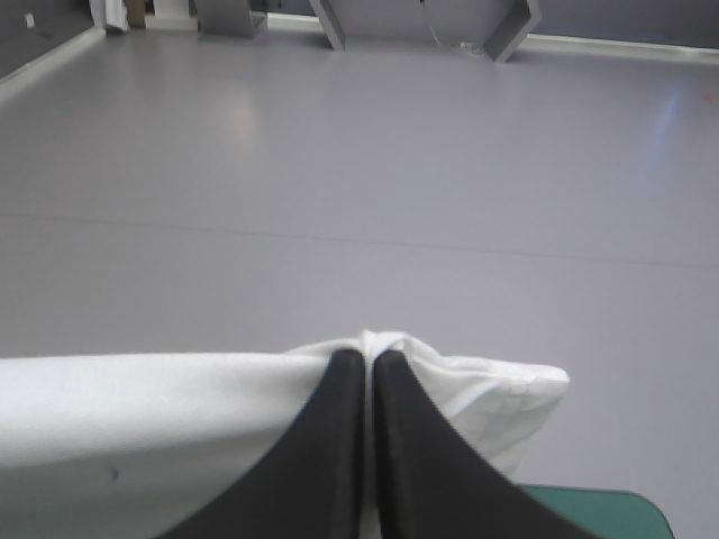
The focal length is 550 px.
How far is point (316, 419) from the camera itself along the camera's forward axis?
89 millimetres

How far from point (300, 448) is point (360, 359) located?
0.033 meters

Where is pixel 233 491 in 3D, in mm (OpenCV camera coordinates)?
(-16, 31, 69)

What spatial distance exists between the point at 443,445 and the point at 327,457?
17 millimetres

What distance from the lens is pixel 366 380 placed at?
108mm

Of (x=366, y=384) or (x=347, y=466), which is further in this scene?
(x=366, y=384)

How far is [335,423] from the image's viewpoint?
0.286 feet

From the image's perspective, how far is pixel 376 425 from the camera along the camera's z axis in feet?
0.331

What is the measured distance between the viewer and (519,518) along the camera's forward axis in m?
0.062

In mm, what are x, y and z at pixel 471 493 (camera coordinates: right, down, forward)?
(14, 31, 68)

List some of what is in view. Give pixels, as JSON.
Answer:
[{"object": "T-shirt", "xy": [135, 414]}]

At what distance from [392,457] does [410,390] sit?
0.062 feet

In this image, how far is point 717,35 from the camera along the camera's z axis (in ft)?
7.715

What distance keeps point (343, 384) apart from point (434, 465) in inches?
1.10

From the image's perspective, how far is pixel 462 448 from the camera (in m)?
0.081

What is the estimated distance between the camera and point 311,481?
2.82 inches
